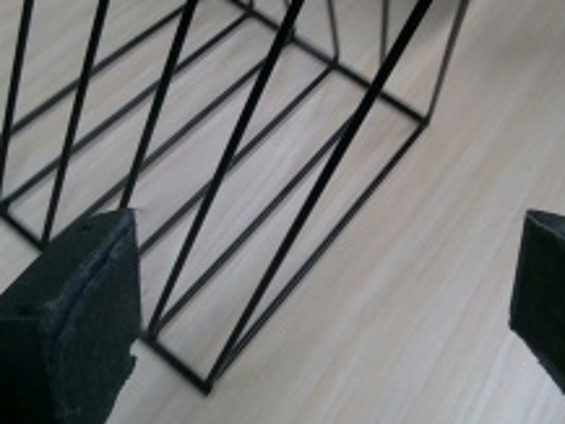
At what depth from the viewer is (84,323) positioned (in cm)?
7.2

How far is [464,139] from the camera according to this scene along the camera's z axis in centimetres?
32.3

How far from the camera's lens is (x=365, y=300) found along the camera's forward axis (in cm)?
26.7

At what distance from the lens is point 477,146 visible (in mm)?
322

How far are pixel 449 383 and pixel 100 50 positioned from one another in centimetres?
25.6

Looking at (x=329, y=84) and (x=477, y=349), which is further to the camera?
(x=329, y=84)

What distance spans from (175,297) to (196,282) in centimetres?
1.2

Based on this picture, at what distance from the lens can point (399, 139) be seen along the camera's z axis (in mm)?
317

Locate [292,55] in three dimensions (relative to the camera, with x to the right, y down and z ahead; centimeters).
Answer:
(0.6, -9.4, 33.8)

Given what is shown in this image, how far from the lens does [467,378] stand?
256 mm

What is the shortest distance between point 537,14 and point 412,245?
0.214 metres

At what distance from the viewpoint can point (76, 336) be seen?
7.0 cm

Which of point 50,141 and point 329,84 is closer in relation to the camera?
point 50,141

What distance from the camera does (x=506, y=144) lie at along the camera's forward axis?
0.325 meters

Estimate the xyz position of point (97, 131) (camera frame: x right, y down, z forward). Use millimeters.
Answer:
(-96, -42, 291)

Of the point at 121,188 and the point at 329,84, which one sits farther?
the point at 329,84

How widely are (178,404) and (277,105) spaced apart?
16.8 centimetres

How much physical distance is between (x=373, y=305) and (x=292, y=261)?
4.3 cm

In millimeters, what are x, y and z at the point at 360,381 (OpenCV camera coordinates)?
(34, 74, 249)

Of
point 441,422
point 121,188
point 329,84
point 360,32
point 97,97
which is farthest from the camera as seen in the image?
point 360,32

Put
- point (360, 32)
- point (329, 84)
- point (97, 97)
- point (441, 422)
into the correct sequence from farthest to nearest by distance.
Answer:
point (360, 32) > point (329, 84) > point (97, 97) > point (441, 422)

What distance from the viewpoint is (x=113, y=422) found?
0.226 metres

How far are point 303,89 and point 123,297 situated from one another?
0.256m
